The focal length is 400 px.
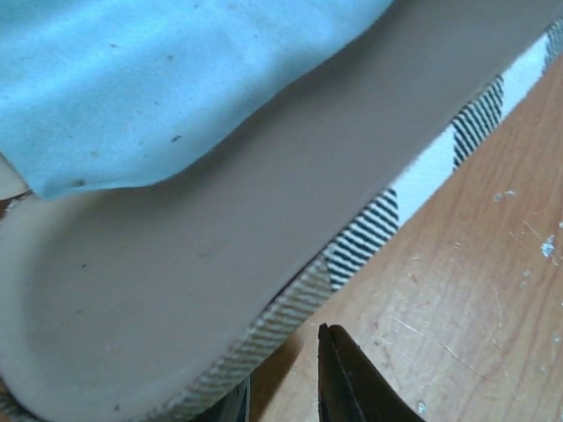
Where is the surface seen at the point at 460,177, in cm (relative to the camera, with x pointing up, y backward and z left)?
(1.1, -13.1, -5.9)

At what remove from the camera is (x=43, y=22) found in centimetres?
8.7

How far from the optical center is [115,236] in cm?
8.2

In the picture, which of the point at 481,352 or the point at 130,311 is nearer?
the point at 130,311

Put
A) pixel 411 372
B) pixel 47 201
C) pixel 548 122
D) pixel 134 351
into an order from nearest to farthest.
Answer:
pixel 134 351, pixel 47 201, pixel 411 372, pixel 548 122

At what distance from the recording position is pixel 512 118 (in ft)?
0.469

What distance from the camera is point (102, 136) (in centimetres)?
8.8

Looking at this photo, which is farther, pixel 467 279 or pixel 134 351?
pixel 467 279

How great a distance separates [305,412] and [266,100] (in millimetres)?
81

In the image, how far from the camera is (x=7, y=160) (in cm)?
8.3

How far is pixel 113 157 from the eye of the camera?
0.292 feet

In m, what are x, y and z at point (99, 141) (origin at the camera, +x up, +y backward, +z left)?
(0.015, -0.088, 0.041)

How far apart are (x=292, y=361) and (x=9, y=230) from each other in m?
0.071

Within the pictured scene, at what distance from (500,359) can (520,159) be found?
0.227ft

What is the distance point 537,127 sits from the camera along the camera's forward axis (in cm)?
14.7

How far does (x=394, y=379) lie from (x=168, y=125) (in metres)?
0.092

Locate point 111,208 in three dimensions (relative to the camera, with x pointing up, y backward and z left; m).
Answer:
(0.000, -0.088, 0.038)

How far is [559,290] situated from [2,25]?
7.12 inches

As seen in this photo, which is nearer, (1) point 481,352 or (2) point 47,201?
(2) point 47,201

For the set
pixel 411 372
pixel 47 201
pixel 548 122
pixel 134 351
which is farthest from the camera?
pixel 548 122

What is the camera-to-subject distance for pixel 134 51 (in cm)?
9.2

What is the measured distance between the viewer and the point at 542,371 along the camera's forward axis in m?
0.132

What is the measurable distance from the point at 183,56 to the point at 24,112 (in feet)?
0.123
